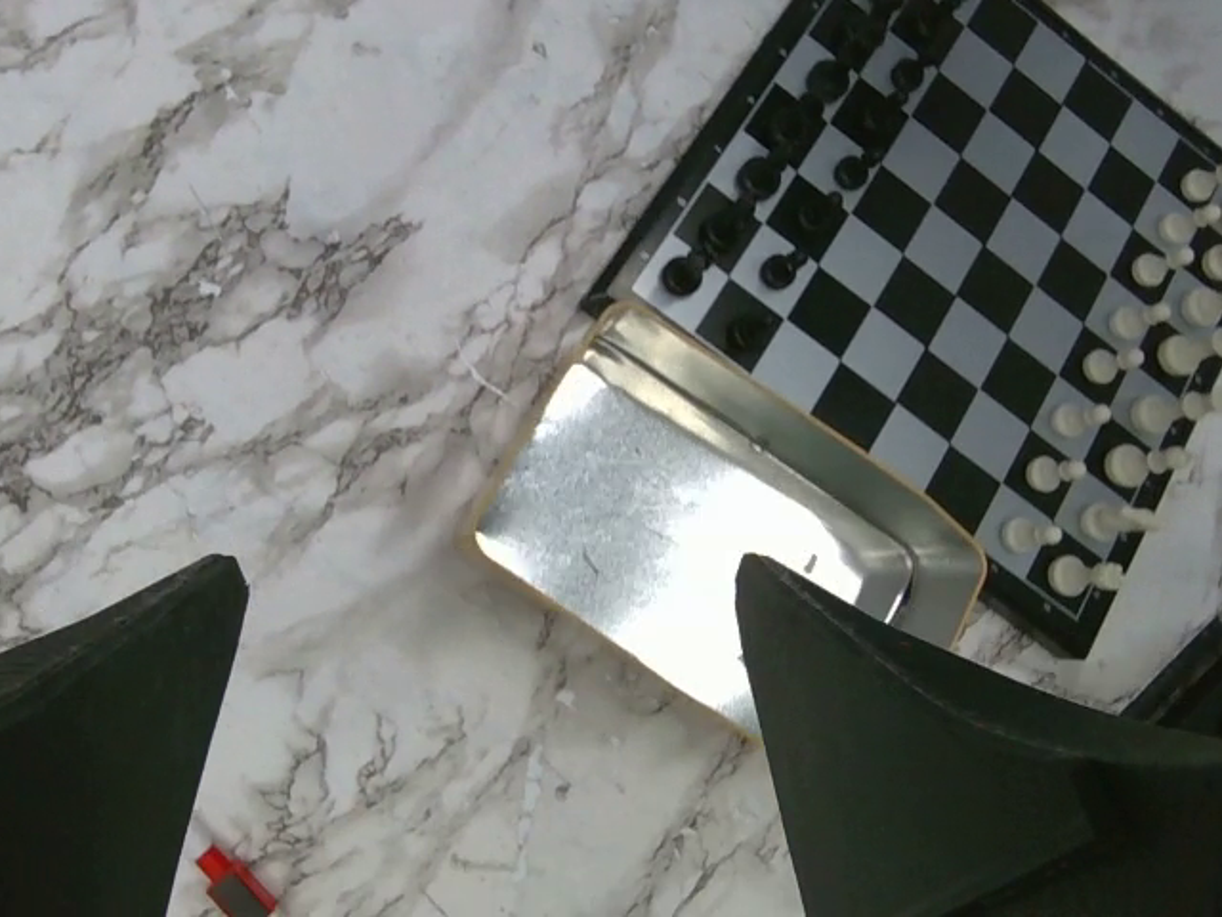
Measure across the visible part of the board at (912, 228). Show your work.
Real size ≈ 28.1 cm
Edges: (728, 93), (1191, 433)
Apparent size = √((1191 − 728)² + (433 − 93)²) = 574 px
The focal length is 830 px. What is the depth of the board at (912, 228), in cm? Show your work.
Distance from the camera = focal length × real size / apparent size = 830 × 28.1 / 574 = 40.6 cm
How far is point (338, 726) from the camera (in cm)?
32.5
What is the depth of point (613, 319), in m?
0.330
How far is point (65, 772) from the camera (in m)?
0.090
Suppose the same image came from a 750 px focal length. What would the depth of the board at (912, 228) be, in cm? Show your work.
Distance from the camera = focal length × real size / apparent size = 750 × 28.1 / 574 = 36.7 cm
